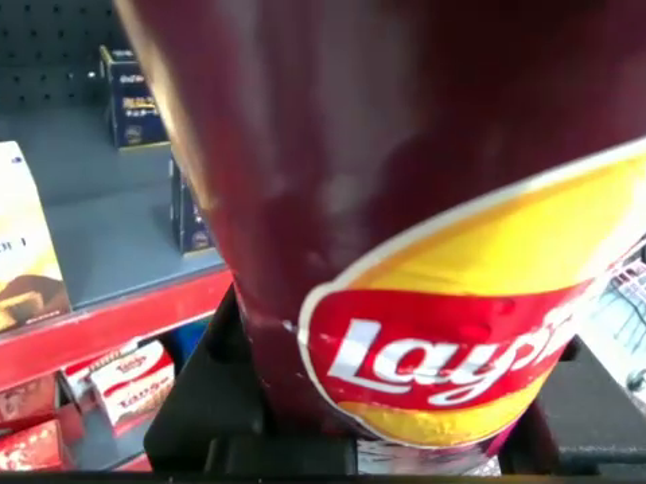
[INFO] est. distance the spot at pixel (513, 272) to the spot at pixel (43, 121) (cm): 57.3
[INFO] the spot at pixel (330, 390) depth estimate (cm): 6.4
[INFO] the spot at pixel (560, 303) observed depth (cm): 5.0
